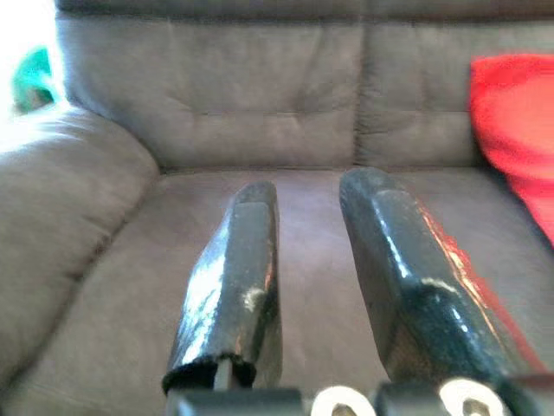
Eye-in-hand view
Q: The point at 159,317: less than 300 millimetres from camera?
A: no
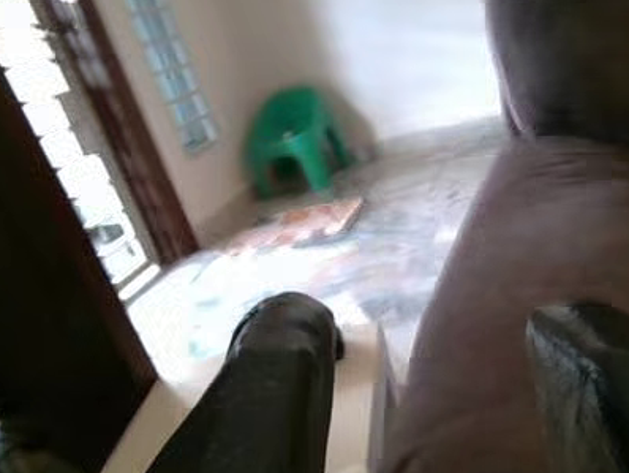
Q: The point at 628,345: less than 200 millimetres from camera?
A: yes
